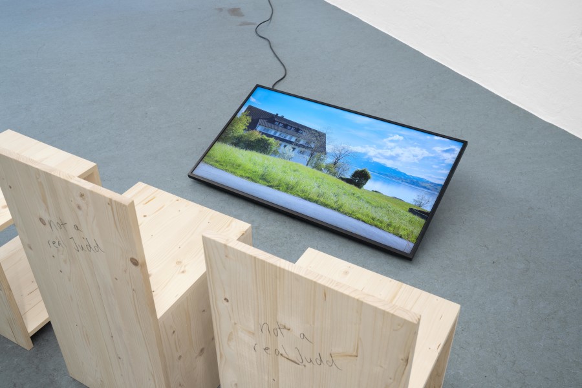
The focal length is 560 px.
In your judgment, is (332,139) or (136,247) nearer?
(136,247)

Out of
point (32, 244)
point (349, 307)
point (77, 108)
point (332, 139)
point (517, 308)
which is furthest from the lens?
point (77, 108)

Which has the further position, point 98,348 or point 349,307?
point 98,348

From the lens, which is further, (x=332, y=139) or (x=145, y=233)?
(x=332, y=139)

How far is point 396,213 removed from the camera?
2.45m

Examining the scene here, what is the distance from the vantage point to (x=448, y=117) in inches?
127

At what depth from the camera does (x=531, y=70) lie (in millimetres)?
3240

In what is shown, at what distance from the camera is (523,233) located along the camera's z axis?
2.50 meters

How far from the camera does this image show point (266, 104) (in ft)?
9.53

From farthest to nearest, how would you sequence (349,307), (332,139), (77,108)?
(77,108) → (332,139) → (349,307)

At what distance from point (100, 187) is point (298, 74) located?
8.27 feet

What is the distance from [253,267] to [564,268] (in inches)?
67.4

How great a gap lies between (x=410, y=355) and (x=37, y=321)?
1505 millimetres

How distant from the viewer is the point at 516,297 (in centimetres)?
224

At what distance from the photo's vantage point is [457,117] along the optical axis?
3.23m

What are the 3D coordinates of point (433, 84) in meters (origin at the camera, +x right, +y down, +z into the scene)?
(0.90, -0.69, 3.51)

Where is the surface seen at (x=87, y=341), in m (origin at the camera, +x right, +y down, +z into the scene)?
(-0.61, 0.44, 1.68)

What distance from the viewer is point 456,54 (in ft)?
11.8

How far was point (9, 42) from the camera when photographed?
12.6 ft

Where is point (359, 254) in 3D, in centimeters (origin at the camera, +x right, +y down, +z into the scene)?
(29, 26, 241)

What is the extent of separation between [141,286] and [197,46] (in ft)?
9.21

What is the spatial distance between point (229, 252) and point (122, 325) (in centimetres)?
51

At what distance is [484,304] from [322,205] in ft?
2.63
